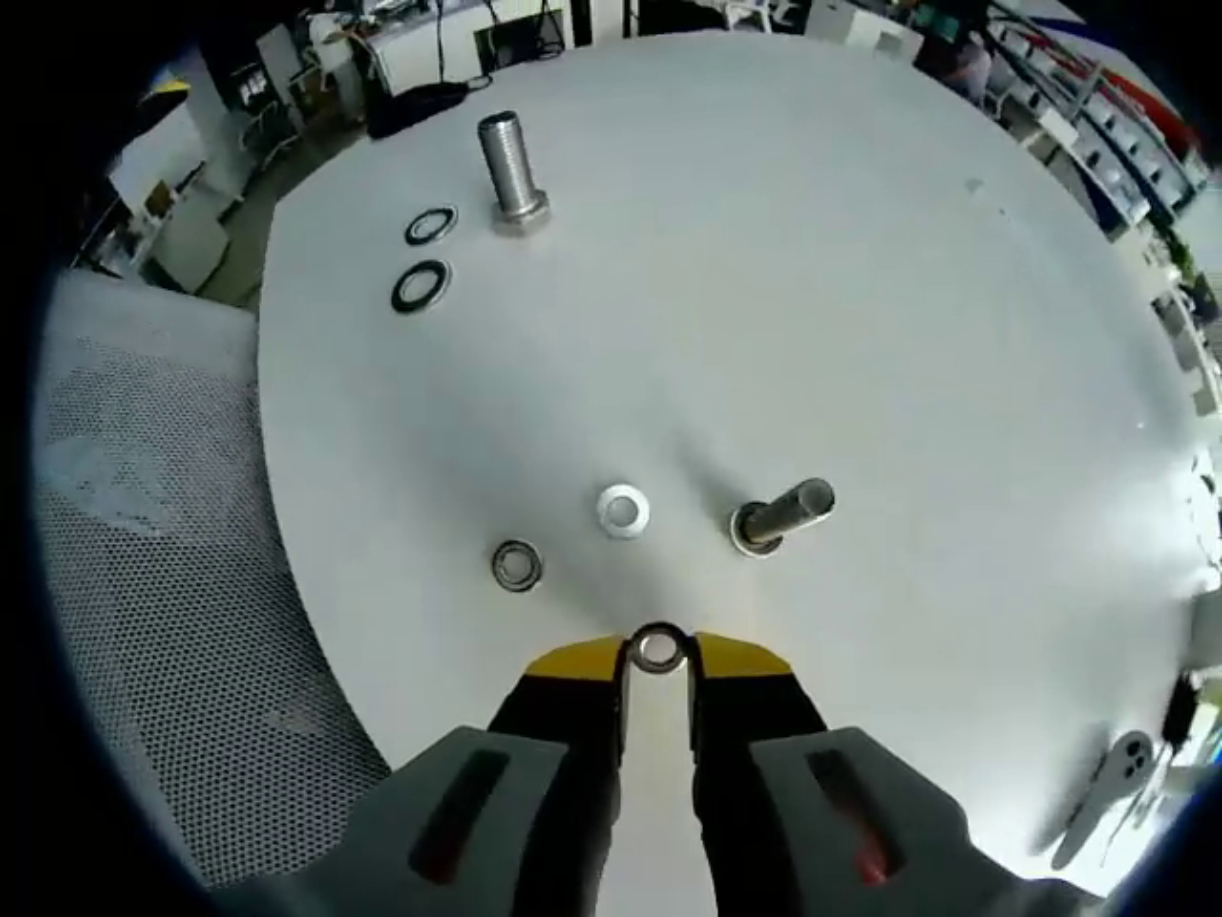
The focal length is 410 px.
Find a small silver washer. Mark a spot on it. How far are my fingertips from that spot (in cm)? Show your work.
Where the fingertips would meet: at (675, 623), depth: about 12.8 cm
Small silver washer: at (621, 507), depth: about 14.0 cm
Ahead = object depth - fingertip depth = 14.0 - 12.8 = 1.2 cm
Right of the fingertips: about -1.8 cm
Down from the fingertips: about -3.8 cm
Total distance = sqrt(ahead^2 + right^2 + down^2) = sqrt(1.2^2 + (-1.8)^2 + (-3.8)^2) = 4.4 cm
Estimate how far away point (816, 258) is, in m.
0.17
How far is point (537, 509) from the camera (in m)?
0.14
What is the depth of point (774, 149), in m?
0.21
